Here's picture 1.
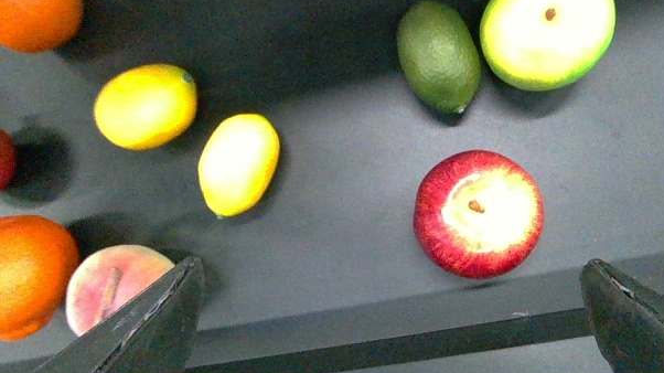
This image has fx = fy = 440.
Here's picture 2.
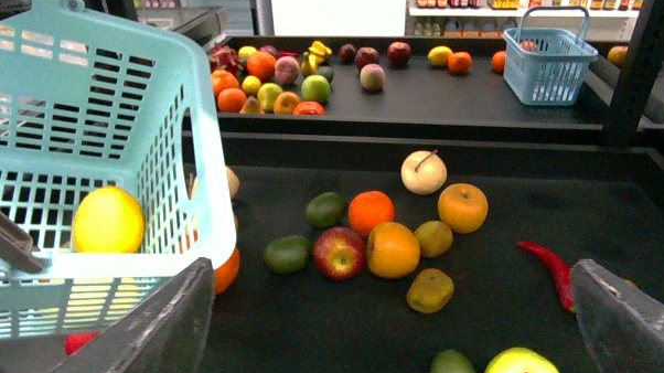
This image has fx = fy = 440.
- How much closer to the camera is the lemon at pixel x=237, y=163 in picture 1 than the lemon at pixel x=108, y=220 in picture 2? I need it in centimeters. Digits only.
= 12.1
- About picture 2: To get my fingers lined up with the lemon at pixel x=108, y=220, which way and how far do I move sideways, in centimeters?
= left by 26.0
